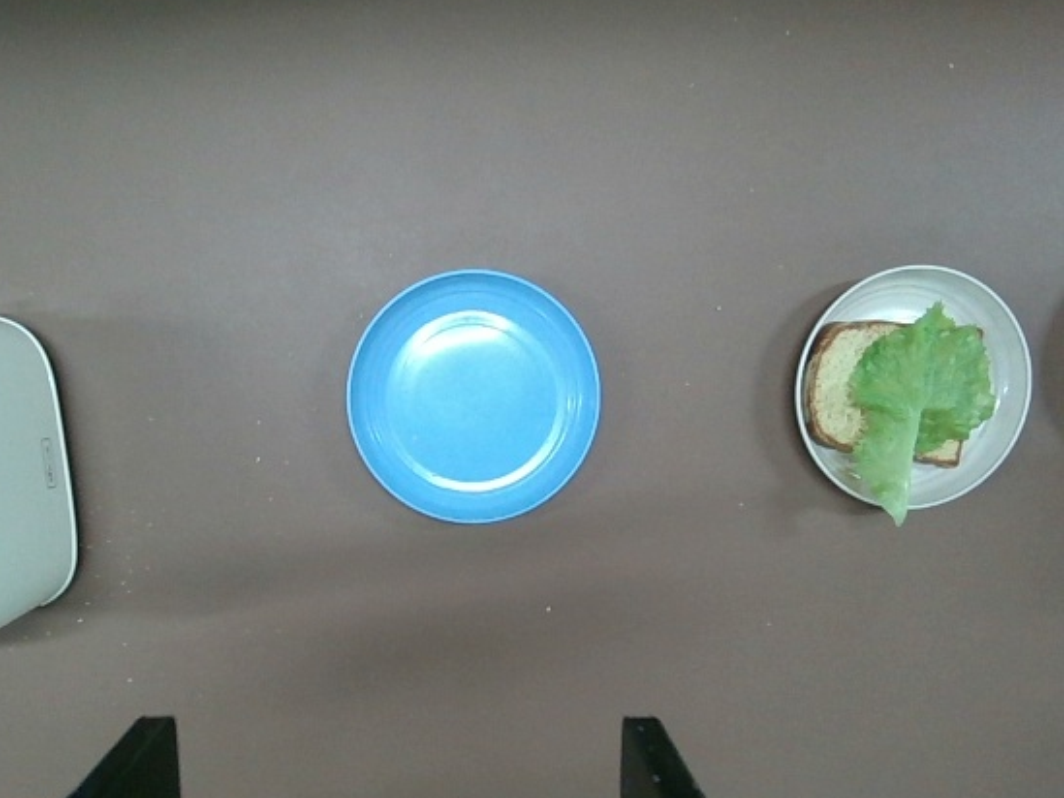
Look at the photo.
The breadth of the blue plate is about 19.9 centimeters.
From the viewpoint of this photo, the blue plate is 60.1 centimeters away.
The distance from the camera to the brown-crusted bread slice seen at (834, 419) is 60.6 centimeters.
